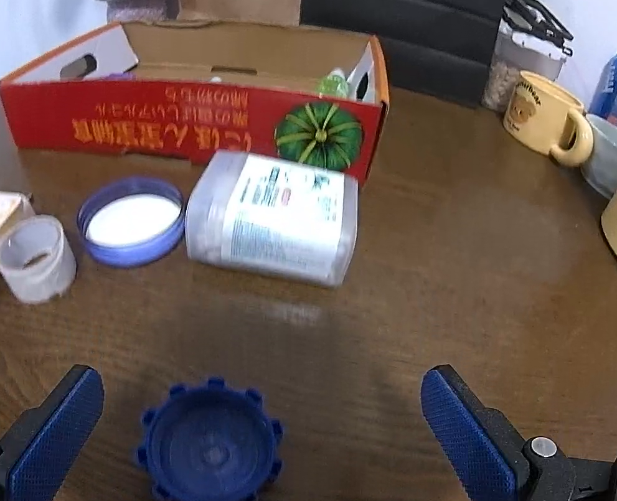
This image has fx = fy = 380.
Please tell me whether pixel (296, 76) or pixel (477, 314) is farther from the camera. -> pixel (296, 76)
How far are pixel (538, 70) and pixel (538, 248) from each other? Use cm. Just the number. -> 31.0
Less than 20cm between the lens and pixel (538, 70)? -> No.
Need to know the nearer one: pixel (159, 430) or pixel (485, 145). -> pixel (159, 430)
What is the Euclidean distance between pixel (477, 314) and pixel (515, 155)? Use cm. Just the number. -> 25.9
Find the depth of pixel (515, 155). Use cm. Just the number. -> 37.5
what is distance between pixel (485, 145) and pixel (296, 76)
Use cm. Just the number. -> 23.3
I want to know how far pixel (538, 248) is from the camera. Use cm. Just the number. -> 26.1
